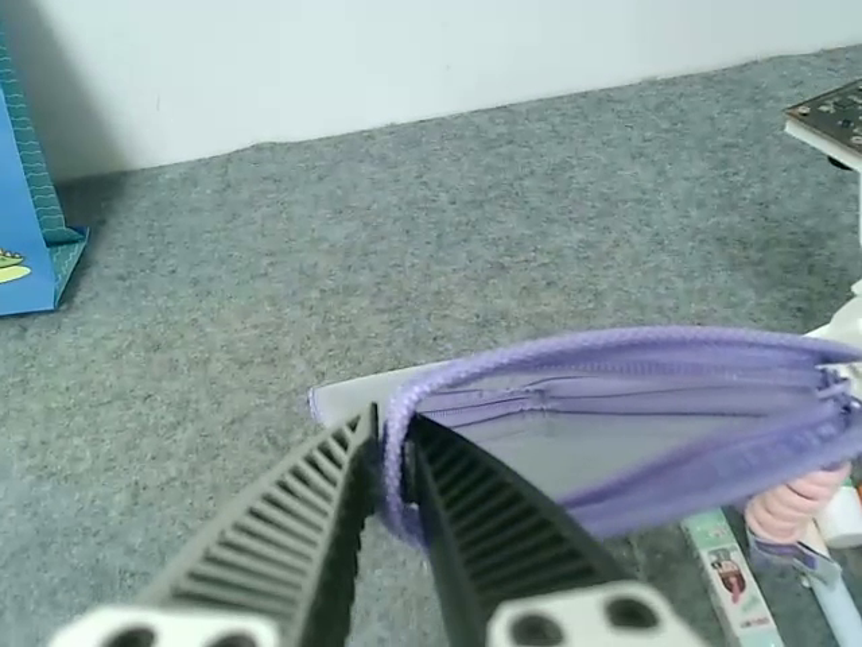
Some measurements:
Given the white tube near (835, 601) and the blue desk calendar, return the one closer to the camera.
Of the two, the white tube near (835, 601) and the blue desk calendar, the one nearest the camera is the white tube.
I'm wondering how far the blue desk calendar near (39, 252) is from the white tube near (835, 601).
The distance from the white tube near (835, 601) to the blue desk calendar near (39, 252) is 18.5 inches.
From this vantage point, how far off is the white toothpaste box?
Seen from the camera, the white toothpaste box lies at a depth of 9.8 inches.
